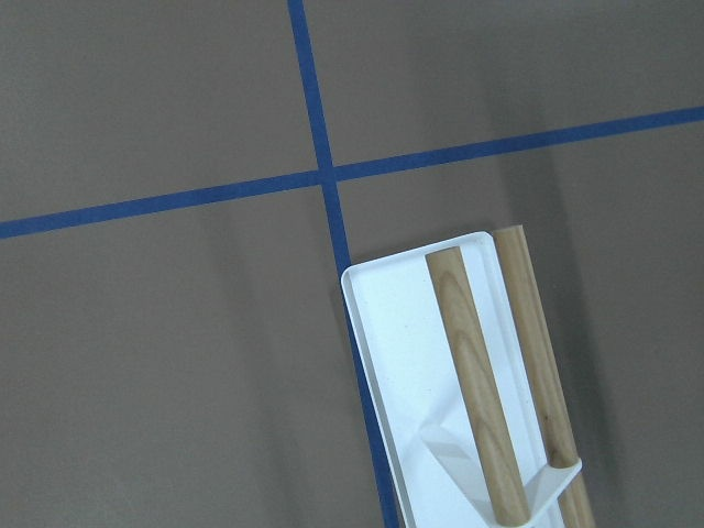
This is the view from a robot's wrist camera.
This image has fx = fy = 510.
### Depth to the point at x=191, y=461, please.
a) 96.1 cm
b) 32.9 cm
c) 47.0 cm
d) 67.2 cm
b) 32.9 cm

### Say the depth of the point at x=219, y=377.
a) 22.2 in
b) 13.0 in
b) 13.0 in

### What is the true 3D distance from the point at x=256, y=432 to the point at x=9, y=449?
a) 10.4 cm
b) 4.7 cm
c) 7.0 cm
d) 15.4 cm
d) 15.4 cm

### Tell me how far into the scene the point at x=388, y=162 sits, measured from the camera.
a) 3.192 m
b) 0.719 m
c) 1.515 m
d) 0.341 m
d) 0.341 m

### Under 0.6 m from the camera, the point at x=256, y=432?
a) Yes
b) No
a) Yes

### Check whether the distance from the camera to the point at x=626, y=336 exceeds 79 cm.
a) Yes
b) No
b) No

